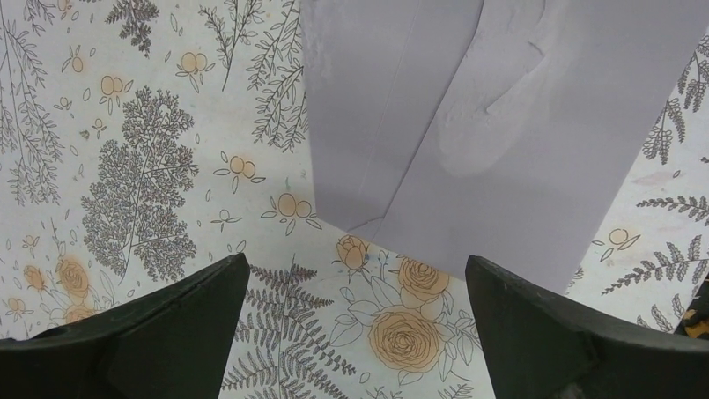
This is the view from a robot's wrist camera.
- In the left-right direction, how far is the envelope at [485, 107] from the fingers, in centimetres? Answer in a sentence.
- The lateral shift required before the jaws line up with the envelope at [485, 107] is 5.9 cm to the right.
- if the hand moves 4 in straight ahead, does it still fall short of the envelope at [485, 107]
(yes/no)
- no
